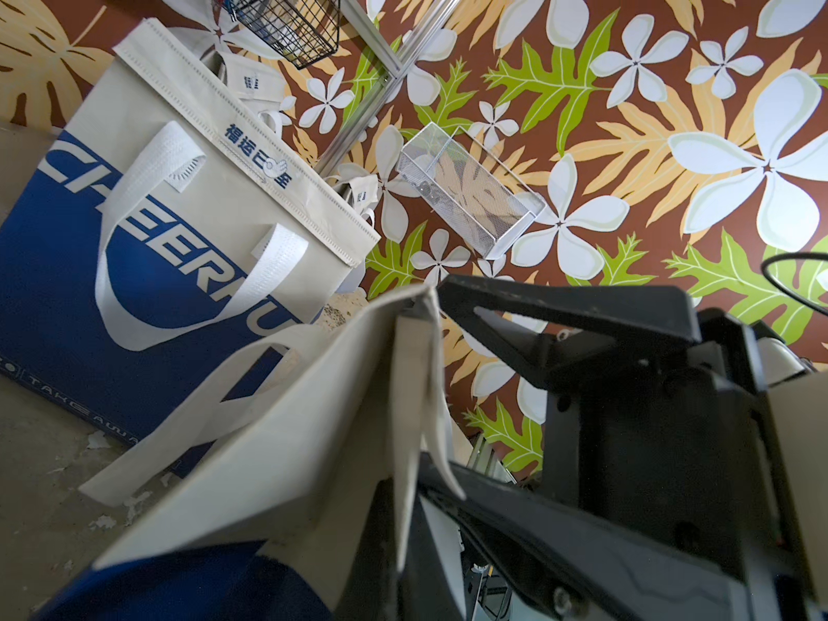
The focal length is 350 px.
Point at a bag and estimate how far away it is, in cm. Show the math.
Position in the image: (135, 275)
Edge pixels: (34, 390), (265, 126)
Apparent span = sqrt((265 - 34)^2 + (390 - 126)^2) = 351 px
True span ≈ 26.7 cm
Distance from the camera = focal length * true span / apparent span = 350 * 26.7 / 351 = 26.6 cm
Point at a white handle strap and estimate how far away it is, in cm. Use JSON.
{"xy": [170, 160], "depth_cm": 22.0}
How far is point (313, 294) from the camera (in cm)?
27.1
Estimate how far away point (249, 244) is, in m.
0.260
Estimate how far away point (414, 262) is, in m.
0.852
